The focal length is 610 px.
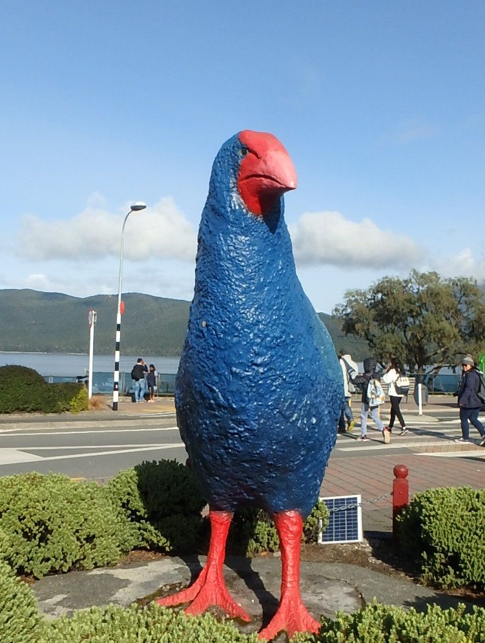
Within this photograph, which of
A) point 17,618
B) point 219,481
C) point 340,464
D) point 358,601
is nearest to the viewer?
point 17,618

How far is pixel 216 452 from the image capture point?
328 cm

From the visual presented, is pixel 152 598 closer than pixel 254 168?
No

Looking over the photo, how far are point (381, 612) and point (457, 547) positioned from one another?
7.35 ft

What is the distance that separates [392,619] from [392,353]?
3774cm

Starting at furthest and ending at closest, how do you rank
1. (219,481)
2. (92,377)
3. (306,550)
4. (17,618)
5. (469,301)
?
1. (469,301)
2. (92,377)
3. (306,550)
4. (219,481)
5. (17,618)

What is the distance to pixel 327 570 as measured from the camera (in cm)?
473

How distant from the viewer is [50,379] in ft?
73.4

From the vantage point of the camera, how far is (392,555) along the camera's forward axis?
5.38 metres

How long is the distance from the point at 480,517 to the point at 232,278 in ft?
9.85

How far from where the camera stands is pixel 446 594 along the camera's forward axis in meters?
4.55

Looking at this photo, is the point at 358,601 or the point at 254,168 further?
the point at 358,601

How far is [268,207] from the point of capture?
3.21 metres

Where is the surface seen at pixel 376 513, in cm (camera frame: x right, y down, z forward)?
(148, 212, 687)

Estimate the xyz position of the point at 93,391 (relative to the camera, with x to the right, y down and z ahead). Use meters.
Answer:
(-6.06, 2.85, 24.75)

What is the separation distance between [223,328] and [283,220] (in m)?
0.70

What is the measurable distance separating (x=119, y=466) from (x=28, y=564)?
5.30 metres

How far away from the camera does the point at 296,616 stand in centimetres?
340

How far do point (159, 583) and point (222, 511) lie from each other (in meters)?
1.04

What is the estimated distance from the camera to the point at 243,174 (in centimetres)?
315

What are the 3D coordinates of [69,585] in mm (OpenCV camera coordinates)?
(-1209, 1837, 4273)

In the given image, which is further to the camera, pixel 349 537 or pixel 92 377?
pixel 92 377

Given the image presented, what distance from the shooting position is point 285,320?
10.5ft
